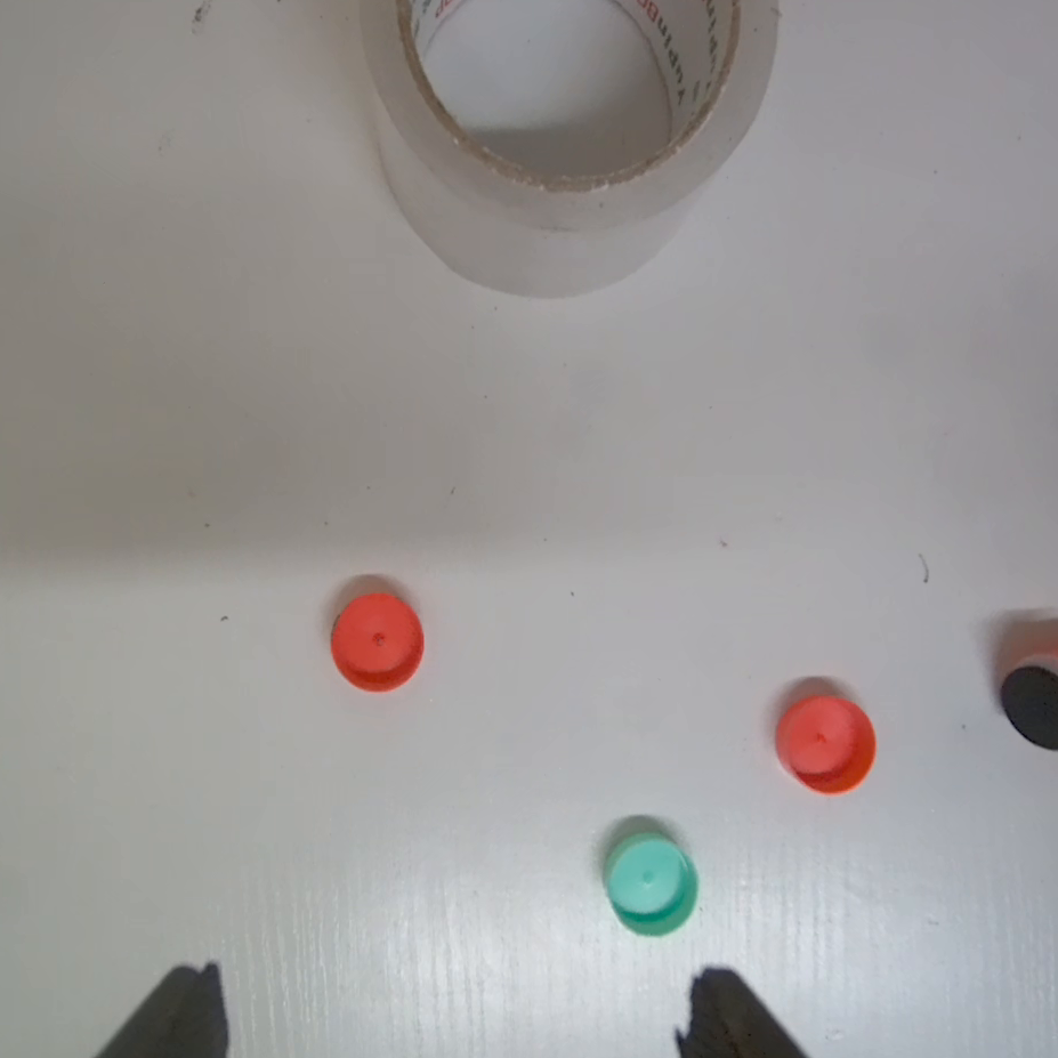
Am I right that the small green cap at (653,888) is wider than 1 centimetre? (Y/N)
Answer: Y.
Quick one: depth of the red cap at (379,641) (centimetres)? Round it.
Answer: About 22 centimetres from the camera.
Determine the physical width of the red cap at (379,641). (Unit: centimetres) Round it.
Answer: Around 3 centimetres, I'd say.
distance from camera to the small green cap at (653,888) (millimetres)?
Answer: The camera is 224 millimetres from the small green cap at (653,888).
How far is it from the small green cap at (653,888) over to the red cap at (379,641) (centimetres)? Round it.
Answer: About 10 centimetres, straight-line.
